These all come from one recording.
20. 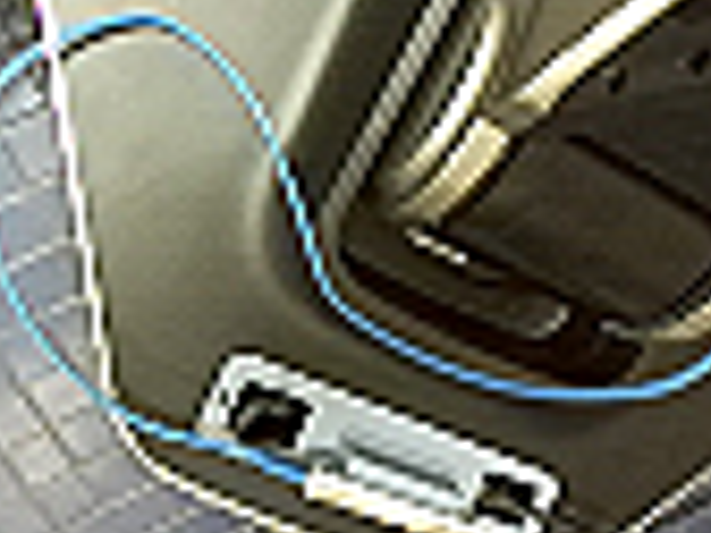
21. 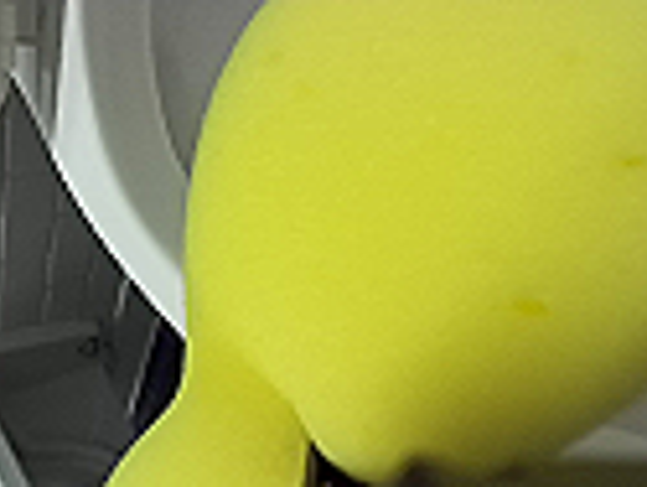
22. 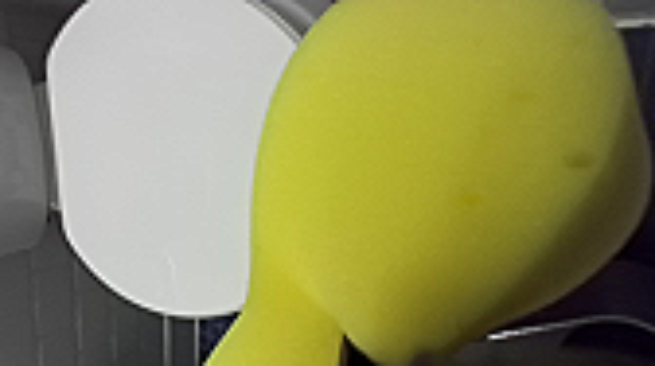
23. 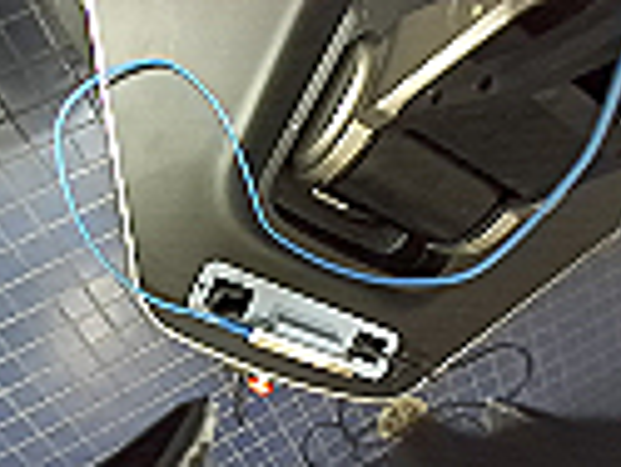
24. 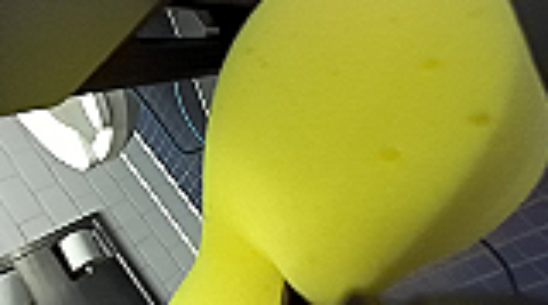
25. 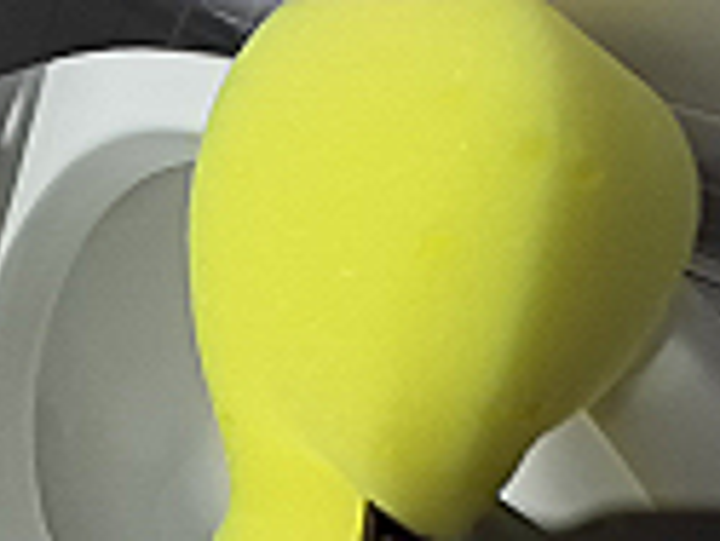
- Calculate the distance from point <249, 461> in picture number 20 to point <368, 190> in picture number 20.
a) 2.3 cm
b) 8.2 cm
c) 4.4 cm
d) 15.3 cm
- d) 15.3 cm
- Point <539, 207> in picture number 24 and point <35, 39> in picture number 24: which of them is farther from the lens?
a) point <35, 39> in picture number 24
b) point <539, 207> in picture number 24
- b) point <539, 207> in picture number 24
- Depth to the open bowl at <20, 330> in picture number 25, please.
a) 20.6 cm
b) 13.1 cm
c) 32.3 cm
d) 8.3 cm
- c) 32.3 cm
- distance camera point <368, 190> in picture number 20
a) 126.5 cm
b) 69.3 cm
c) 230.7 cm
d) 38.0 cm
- d) 38.0 cm
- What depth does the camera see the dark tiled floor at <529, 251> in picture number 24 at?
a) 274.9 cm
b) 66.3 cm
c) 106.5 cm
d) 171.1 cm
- b) 66.3 cm
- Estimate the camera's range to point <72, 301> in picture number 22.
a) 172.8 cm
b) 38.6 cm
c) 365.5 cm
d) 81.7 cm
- d) 81.7 cm
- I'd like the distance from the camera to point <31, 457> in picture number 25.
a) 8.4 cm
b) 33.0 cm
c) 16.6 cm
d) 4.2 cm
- b) 33.0 cm
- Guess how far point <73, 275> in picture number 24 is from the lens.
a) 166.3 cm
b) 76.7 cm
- b) 76.7 cm
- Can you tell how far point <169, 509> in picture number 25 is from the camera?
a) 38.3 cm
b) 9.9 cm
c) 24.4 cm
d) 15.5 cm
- a) 38.3 cm
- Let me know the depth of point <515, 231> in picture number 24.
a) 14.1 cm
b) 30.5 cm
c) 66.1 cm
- c) 66.1 cm
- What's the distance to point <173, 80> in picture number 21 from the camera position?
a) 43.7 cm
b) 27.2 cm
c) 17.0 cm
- b) 27.2 cm
